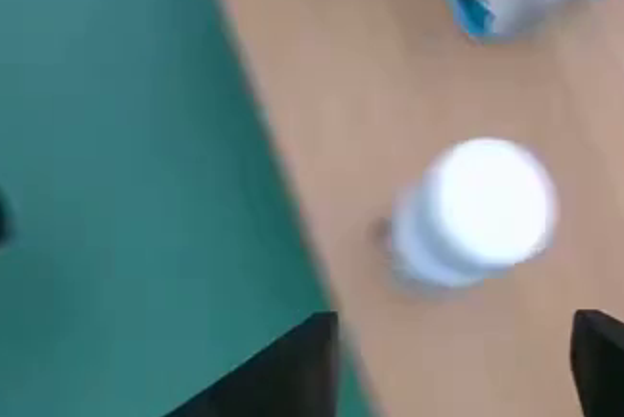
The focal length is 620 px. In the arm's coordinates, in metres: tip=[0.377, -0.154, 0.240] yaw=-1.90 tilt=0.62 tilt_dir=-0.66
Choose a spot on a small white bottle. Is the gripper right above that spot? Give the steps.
Small white bottle: at (473, 210)
Spot straight below the gripper: (357, 348)
Gap right in the image ≈ 0.017 m
Gap up in the image ≈ 0.031 m
Image right, in the arm's axes = (cos(yaw), sin(yaw)) = (cos(-1.90), sin(-1.90)) = (-0.323, -0.946)
Image up, in the arm's axes = (-sin(yaw), cos(yaw)) = (0.946, -0.323)
Move = gap right × image right + gap up × image up = 0.017 × (-0.323, -0.946) + 0.031 × (0.946, -0.323) = (0.024, -0.026) m
Target = tip + move = (0.377, -0.154) + (0.024, -0.026) = (0.401, -0.180) m
Length of the move = √(0.024² + (-0.026)²) = 0.035 m
Lined up (within 0.02 m)? 0.035 ≥ 0.02, so no
